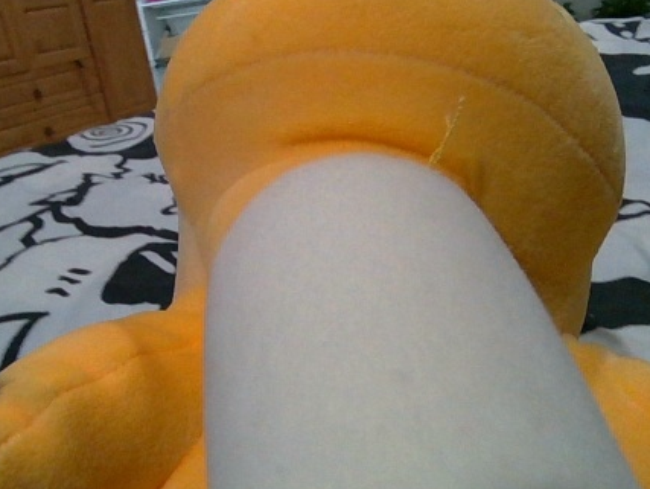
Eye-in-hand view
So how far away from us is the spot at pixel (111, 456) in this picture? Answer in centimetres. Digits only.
8.7

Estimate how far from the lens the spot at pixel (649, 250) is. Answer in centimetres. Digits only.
33.5

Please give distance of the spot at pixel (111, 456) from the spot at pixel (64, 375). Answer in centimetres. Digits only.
1.3

